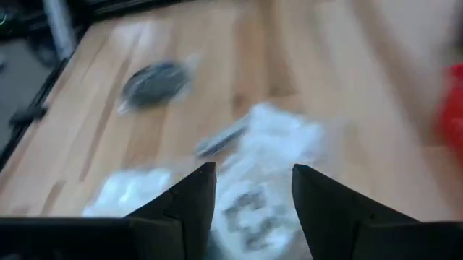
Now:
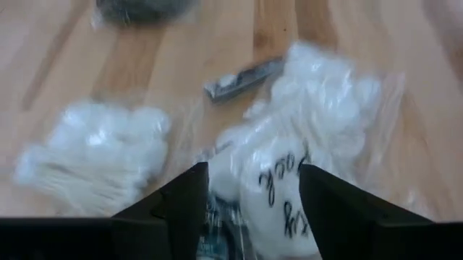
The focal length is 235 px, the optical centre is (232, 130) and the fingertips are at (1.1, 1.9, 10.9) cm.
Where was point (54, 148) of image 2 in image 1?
[99, 207]
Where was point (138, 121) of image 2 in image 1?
[152, 179]
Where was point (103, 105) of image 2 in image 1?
[128, 171]
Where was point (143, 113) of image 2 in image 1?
[155, 173]
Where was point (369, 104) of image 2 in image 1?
[312, 146]
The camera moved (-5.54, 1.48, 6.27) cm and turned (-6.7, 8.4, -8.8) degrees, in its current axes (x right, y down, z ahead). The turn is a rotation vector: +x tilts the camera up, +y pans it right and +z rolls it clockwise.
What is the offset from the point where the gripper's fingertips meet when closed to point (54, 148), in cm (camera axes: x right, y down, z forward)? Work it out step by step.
Match in image 1: (99, 207)
Lens distortion: small
With the camera's turn undone = (99, 207) rotated by (6.7, -8.4, 8.8) degrees = (44, 159)
Disparity in y = 159 - 148 = 11 px
Pixels from centre = 159 - 130 = 29 px
Depth = (focal length * move down - pixels from centre * move ahead) / disparity = (235 * 1.48 - 29 * 6.27) / 11 = (347.8 - 181.83) / 11 = 165.97 / 11 = 15.1 cm
Right of the camera: about -11.6 cm
Down from the camera: about 1.2 cm
Offset = (right, down, depth) - fingertips = (-11.6, 1.2, 15.1) - (1.1, 1.9, 10.9) = (-12.7, -0.7, 4.2) cm
Between the fingers? no
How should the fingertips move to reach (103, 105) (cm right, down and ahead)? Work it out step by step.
Match in image 1: (128, 171)
Lens distortion: small
With the camera's turn undone = (128, 171) rotated by (6.7, -8.4, 8.8) degrees = (82, 125)
Disparity in x = 82 - 103 = -21 px
Pixels from centre = 82 - 232 = -150 px
Depth = (focal length * move right - pixels from centre * move ahead) / disparity = (235 * (-5.54) - (-150) * 6.27) / (-21) = (-1301.9 - (-940.5)) / (-21) = -361.4 / (-21) = 17.2 cm
Right of the camera = (x - centre x) * depth / focal length = (103 - 232) * 17.2 / 235 = -9.4 cm
Down from the camera = (y - centre y) * depth / focal length = (105 - 130) * 17.2 / 235 = -1.8 cm
Offset = (right, down, depth) - fingertips = (-9.4, -1.8, 17.2) - (1.1, 1.9, 10.9) = (-10.5, -3.7, 6.3) cm
Between the fingers? no
